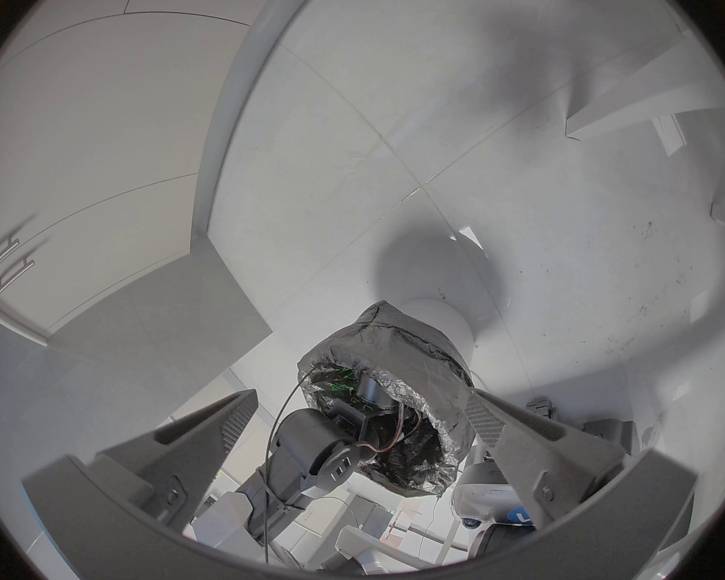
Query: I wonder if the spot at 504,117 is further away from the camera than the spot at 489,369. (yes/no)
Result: no
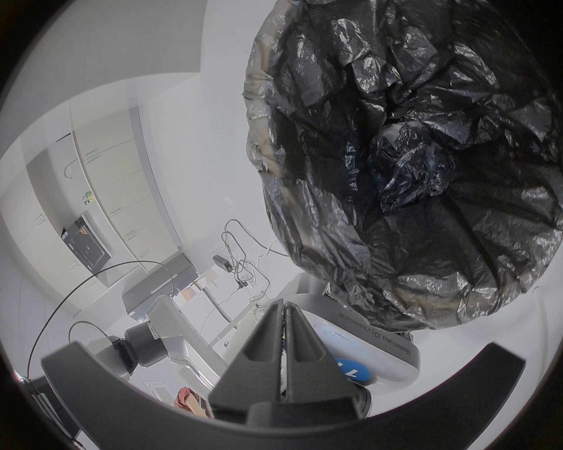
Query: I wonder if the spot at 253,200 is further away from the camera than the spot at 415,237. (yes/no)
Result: yes
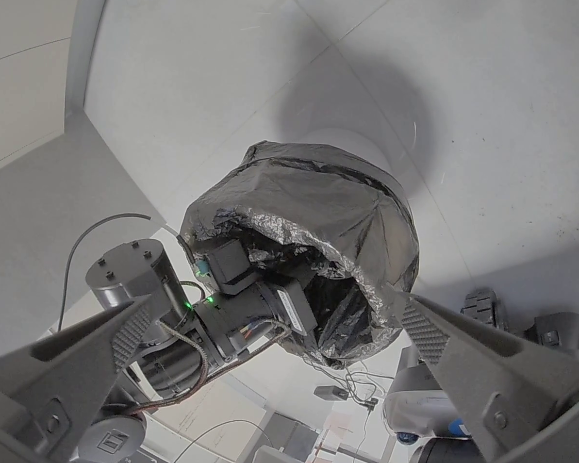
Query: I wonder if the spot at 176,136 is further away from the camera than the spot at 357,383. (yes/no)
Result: no
